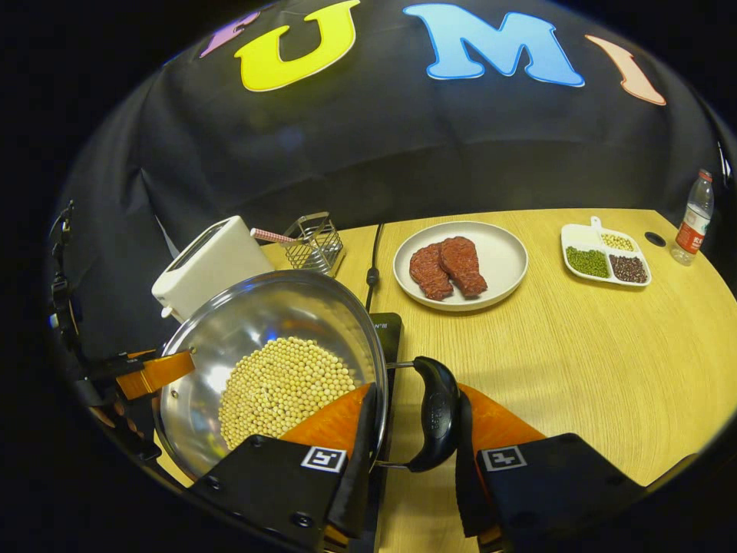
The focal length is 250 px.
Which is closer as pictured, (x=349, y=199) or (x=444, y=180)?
(x=444, y=180)

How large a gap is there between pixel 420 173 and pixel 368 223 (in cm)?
19.5

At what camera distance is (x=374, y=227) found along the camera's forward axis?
58.1cm

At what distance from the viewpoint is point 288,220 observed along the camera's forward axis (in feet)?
2.094

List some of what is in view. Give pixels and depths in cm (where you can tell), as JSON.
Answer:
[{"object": "divided bean tray", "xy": [572, 233], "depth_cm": 32.6}, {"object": "cooktop", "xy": [387, 327]}, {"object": "cable", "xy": [373, 271]}, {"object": "water bottle", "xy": [692, 207]}, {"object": "pot", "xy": [257, 330], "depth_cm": 25.7}]

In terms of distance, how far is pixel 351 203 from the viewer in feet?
1.922

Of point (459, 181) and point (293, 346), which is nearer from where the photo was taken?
point (293, 346)

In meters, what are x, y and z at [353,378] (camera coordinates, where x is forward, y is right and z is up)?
(0.190, -0.015, -0.095)

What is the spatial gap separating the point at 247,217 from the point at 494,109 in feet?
2.197

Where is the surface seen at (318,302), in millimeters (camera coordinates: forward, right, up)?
(220, -45, -26)

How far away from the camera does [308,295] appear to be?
0.743ft

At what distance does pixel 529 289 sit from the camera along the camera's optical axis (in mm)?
296

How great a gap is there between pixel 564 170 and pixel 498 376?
20.23 inches

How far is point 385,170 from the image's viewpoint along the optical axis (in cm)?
50.4

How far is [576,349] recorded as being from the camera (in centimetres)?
19.9

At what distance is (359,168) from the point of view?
0.515 meters

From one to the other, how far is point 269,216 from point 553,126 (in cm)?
73.7

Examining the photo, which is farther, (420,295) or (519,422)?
(420,295)
